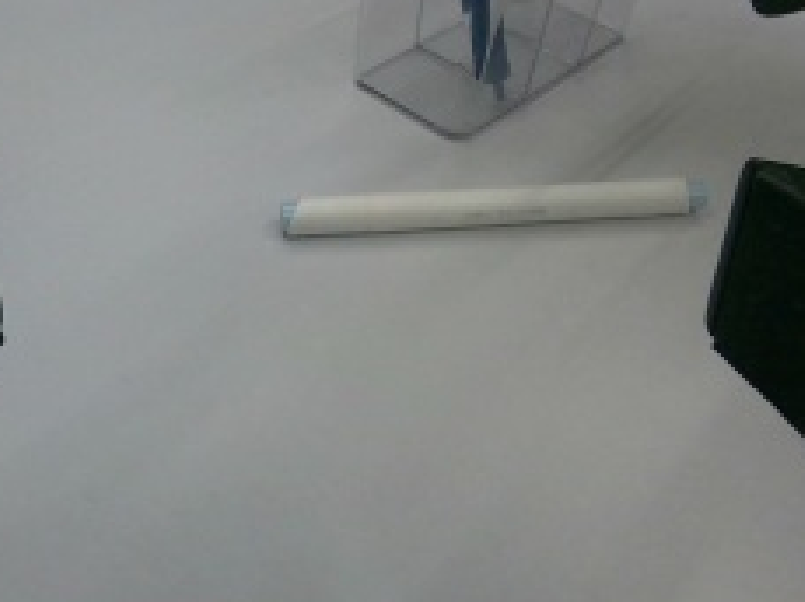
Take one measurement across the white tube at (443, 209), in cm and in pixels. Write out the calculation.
Actual size ≈ 14.5 cm
Edge pixels: (281, 218), (704, 197)
Size in the image = √((704 − 281)² + (218 − 197)²) = 424 px
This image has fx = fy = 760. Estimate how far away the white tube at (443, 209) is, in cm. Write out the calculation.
Distance from the camera = focal length × actual size ÷ size in the image = 760 × 14.5 ÷ 424 = 26.0 cm
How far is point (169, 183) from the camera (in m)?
0.274
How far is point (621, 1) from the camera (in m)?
0.322
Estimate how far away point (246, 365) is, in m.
0.215
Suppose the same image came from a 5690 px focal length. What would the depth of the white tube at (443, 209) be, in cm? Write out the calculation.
Distance from the camera = focal length × actual size ÷ size in the image = 5690 × 14.5 ÷ 424 = 194.6 cm
